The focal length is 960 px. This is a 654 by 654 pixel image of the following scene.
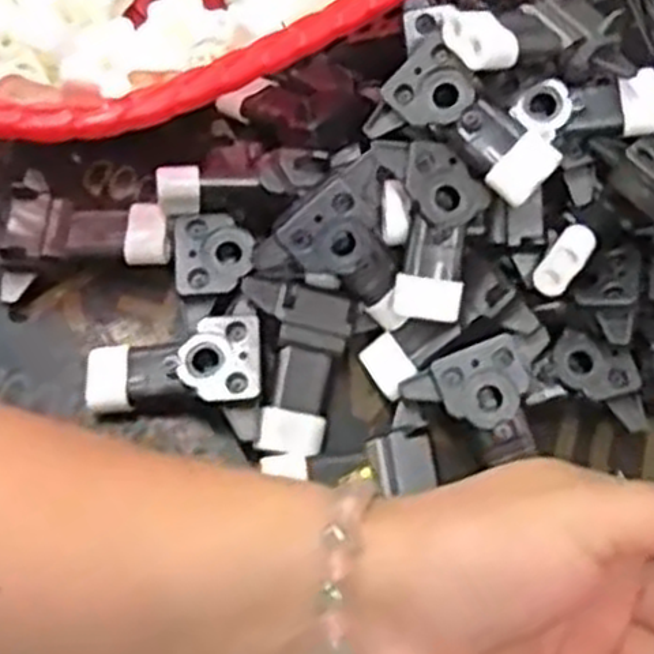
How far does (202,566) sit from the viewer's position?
0.928 ft

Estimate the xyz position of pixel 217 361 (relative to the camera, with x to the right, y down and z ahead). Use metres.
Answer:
(-0.040, 0.012, 0.373)

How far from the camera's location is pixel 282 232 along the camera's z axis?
353 mm

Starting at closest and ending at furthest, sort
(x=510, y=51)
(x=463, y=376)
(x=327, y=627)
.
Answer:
(x=327, y=627) < (x=510, y=51) < (x=463, y=376)

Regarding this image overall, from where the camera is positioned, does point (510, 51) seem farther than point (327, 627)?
Yes

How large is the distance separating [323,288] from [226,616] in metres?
0.144

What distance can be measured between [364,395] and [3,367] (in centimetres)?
14.2

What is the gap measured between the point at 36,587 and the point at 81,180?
7.66 inches

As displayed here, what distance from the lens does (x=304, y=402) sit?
374mm

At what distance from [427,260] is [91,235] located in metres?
0.138

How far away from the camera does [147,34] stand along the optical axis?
16.70 inches

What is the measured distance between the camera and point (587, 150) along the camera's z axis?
1.185 ft

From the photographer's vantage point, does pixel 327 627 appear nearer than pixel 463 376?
Yes

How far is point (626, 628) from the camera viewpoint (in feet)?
1.048

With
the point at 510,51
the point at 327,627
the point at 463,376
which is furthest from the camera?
the point at 463,376

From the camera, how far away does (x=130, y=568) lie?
11.24 inches

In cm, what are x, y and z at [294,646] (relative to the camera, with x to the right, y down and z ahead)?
(-0.8, 8.8, 28.2)

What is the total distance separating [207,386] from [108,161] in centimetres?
12.1

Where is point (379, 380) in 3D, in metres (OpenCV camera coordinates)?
(0.021, 0.021, 0.383)

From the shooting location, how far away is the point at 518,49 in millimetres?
333

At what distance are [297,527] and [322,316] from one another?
0.114 metres

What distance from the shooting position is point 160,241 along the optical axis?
39.6 cm
